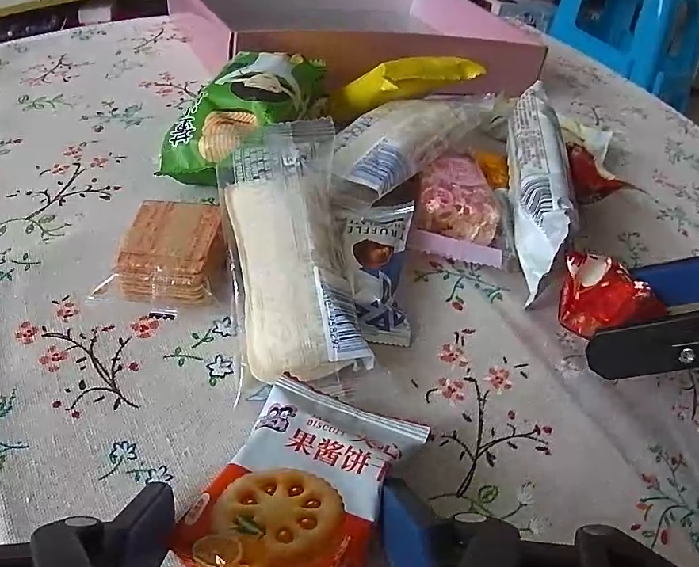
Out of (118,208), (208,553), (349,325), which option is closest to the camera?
(208,553)

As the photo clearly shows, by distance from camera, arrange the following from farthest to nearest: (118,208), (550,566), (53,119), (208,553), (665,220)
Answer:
(665,220) → (53,119) → (118,208) → (208,553) → (550,566)

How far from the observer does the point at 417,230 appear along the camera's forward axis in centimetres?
23.9

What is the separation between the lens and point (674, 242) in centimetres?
31.6

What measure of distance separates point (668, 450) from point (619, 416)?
2.5 centimetres

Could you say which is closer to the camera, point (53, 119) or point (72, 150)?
point (72, 150)

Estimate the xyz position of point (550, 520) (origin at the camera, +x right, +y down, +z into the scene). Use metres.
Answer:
(0.065, 0.072, 0.168)

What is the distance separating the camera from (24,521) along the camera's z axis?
0.138m

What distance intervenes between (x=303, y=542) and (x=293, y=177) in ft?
0.460

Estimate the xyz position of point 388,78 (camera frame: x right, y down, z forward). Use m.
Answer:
(0.021, -0.099, 0.272)

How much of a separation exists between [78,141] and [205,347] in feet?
0.540

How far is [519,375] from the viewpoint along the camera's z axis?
8.25 inches

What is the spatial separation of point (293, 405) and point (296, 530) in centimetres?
4.0

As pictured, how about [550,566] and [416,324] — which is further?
[416,324]

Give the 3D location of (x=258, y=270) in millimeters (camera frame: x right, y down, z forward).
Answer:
(-30, -4, 192)

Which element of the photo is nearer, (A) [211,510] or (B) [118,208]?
(A) [211,510]

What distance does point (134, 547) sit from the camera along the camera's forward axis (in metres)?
0.097

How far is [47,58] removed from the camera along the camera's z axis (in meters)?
0.373

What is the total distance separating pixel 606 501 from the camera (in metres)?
0.176

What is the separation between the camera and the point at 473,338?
21.9 centimetres

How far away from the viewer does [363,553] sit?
0.415 ft

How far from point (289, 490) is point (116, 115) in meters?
0.262

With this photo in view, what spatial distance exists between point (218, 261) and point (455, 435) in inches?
4.11
